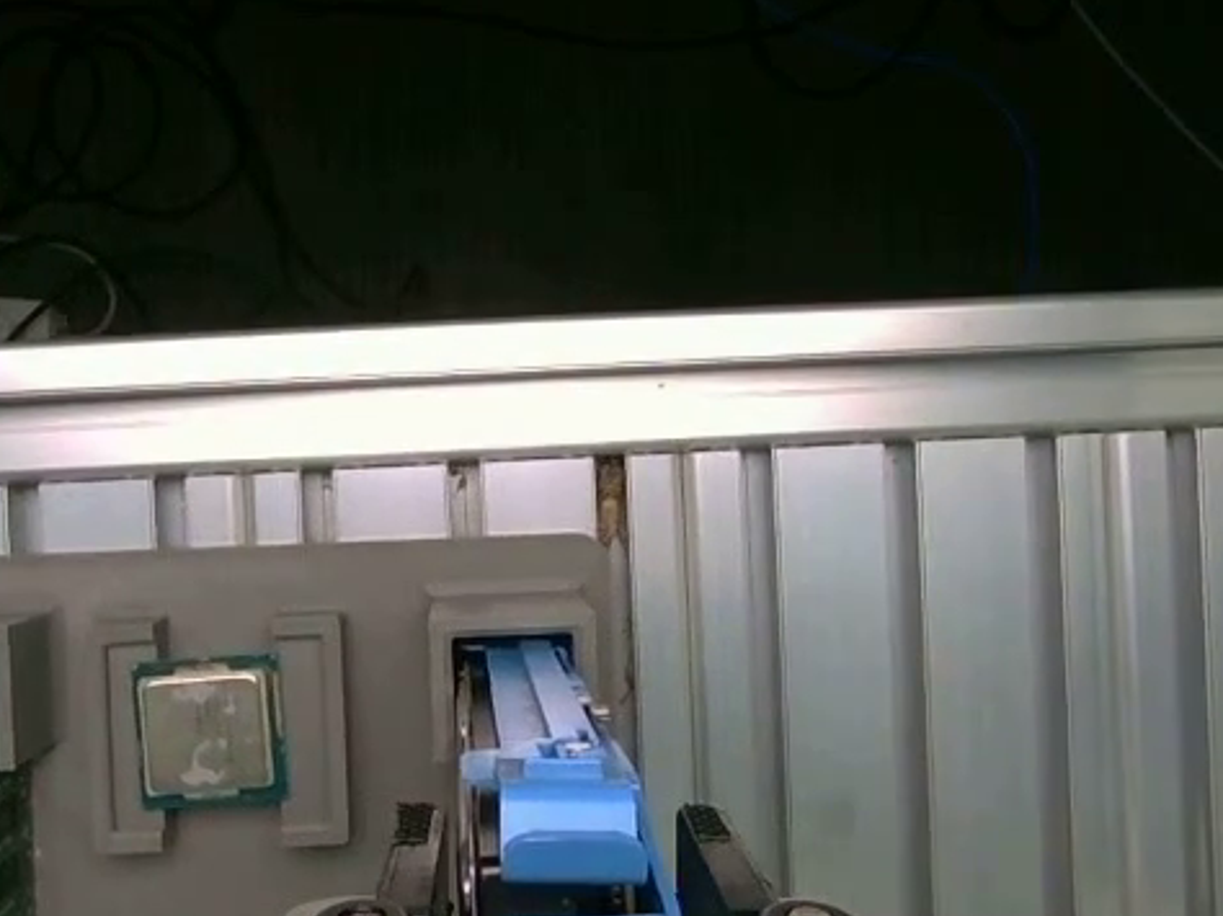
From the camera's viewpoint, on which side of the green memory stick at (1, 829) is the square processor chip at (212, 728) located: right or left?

Right.

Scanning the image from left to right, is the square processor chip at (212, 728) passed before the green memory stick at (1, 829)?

No.

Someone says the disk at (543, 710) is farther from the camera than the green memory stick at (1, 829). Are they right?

No.

